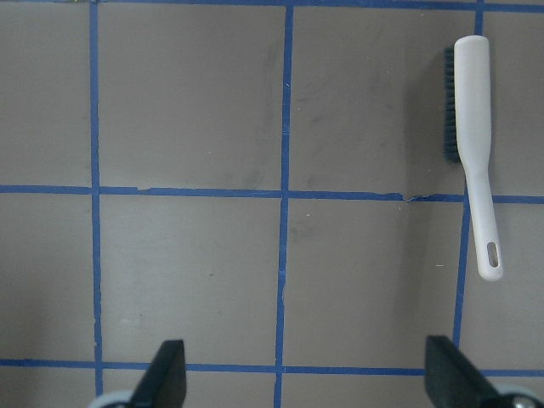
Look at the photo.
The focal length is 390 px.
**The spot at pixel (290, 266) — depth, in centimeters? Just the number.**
52.0

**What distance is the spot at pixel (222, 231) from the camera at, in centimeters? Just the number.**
51.4

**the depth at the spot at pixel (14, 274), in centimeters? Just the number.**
51.9

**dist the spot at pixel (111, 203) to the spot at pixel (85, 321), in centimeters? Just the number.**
16.5

